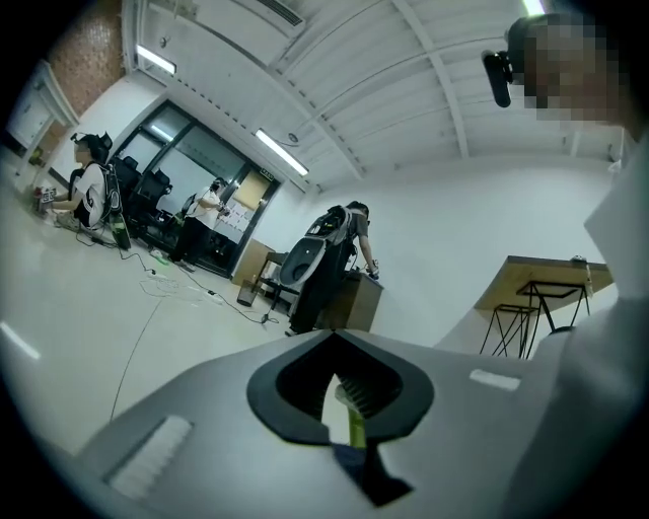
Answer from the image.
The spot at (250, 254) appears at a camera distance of 112.6 inches.
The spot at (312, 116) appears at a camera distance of 71.8 inches.
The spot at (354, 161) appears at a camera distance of 100.2 inches.
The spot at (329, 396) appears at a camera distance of 21.4 inches.
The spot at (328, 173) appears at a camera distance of 122.8 inches.
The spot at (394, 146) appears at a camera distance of 80.6 inches.
